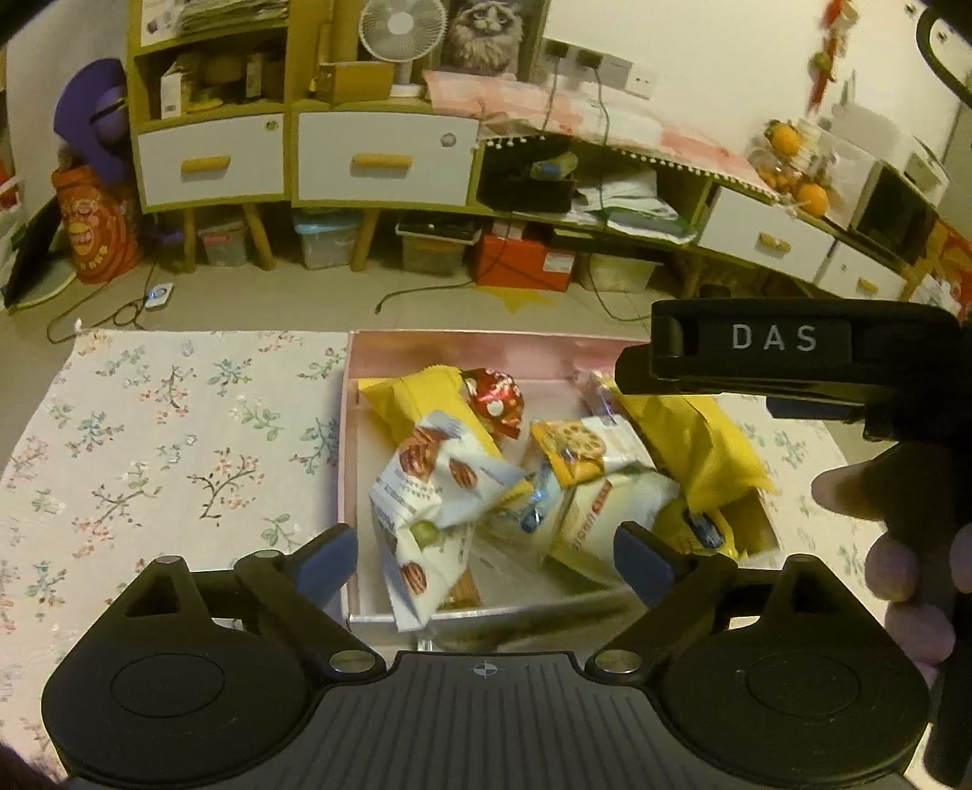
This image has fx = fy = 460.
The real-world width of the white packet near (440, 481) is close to 2.0 inches.
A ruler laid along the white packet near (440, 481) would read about 2.8 inches.
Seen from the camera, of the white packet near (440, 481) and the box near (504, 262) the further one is the box.
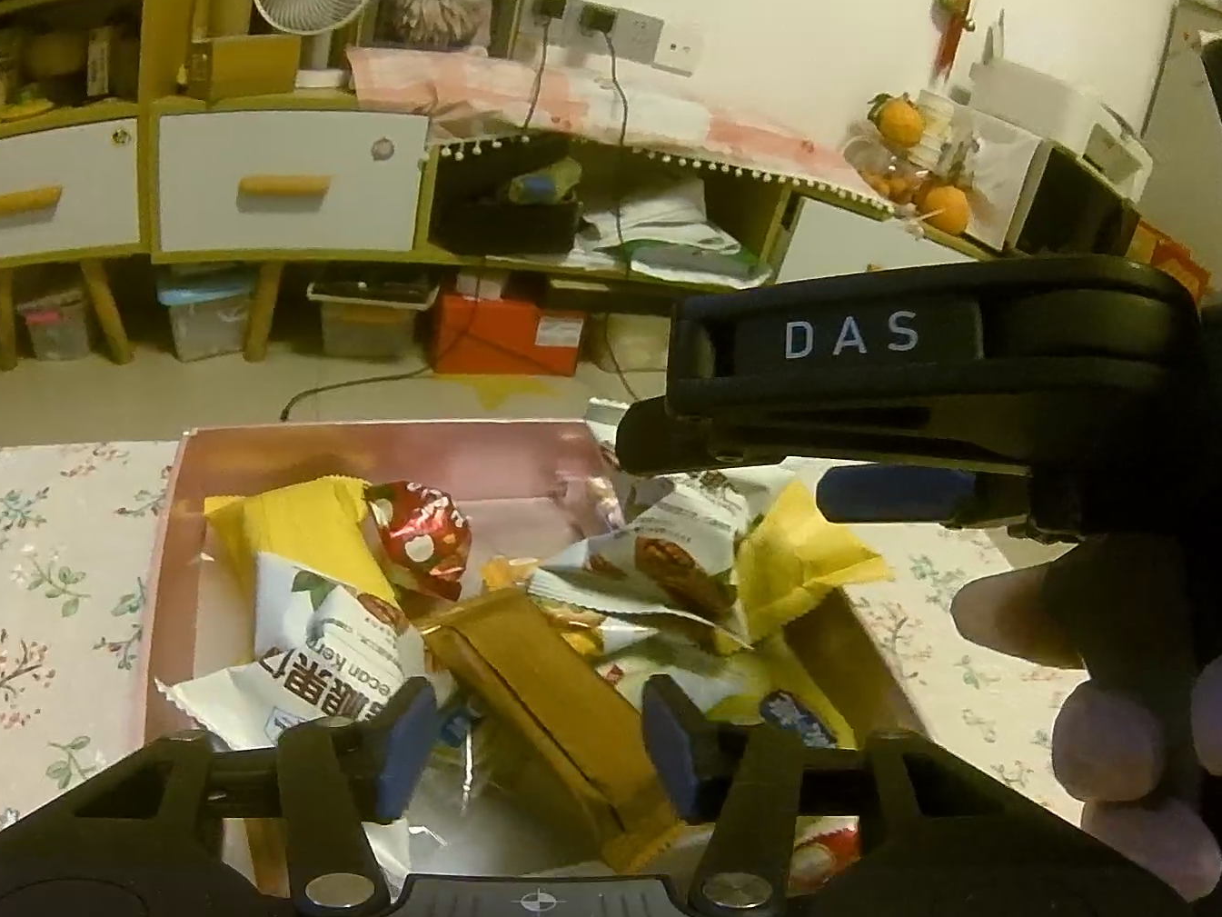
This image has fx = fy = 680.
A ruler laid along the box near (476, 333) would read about 9.0 inches.
